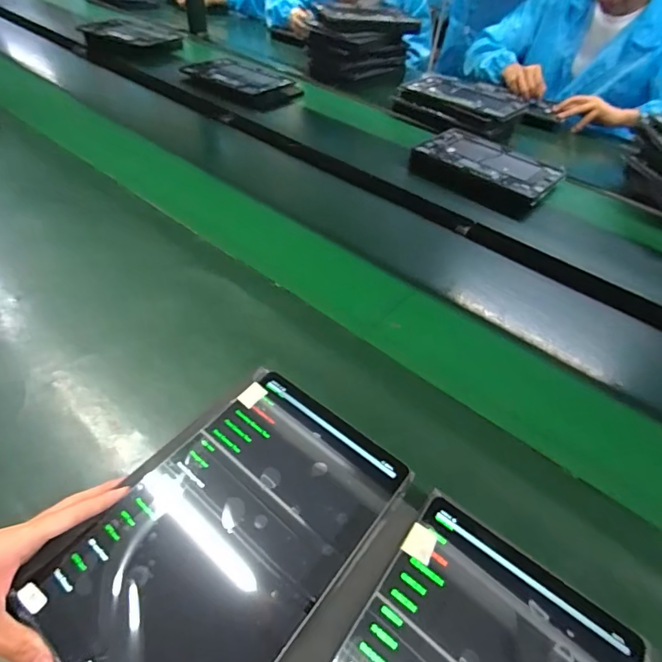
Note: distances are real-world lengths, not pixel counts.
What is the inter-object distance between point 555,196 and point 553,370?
0.468 meters

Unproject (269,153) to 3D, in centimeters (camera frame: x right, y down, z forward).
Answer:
(-12.7, -36.3, 89.1)

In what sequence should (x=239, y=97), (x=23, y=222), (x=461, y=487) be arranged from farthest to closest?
(x=239, y=97) → (x=23, y=222) → (x=461, y=487)

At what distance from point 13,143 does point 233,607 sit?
0.833 metres

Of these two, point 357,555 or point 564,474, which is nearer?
point 357,555

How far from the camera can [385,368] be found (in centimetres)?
49.5

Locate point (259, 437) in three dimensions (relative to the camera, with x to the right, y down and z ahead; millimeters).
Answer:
(-64, 94, 388)

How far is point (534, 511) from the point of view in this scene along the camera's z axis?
388 mm

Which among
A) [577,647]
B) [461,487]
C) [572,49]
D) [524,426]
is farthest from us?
[572,49]

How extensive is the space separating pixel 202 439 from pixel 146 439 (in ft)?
0.265

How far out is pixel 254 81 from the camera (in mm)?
1060

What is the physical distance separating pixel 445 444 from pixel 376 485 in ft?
0.347

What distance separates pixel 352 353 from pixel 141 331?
247 mm

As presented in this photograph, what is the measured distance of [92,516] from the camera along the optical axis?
329 millimetres

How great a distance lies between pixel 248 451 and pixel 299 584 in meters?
0.113

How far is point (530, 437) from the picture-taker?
17.36 inches

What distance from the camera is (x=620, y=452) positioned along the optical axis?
0.427 m

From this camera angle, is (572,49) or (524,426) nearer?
(524,426)

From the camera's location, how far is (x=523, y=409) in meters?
0.461

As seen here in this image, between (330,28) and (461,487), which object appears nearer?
(461,487)

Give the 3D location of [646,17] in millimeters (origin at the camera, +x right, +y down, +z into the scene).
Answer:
(735, -732, 1017)

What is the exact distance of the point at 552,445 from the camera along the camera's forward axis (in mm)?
434

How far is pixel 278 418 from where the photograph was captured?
400 mm
